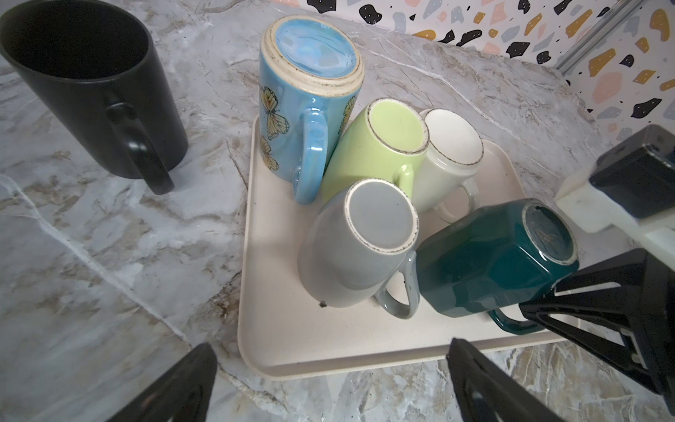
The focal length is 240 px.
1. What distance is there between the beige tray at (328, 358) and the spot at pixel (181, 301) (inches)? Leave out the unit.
5
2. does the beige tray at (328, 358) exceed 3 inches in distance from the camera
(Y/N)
Y
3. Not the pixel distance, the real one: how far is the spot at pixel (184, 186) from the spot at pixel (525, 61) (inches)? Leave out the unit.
30
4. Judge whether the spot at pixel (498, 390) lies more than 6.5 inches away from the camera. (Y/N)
N
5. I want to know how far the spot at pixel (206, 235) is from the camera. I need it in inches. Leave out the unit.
9
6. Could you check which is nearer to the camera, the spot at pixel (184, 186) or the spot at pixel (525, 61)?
spot at pixel (184, 186)
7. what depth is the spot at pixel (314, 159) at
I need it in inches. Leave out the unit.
7
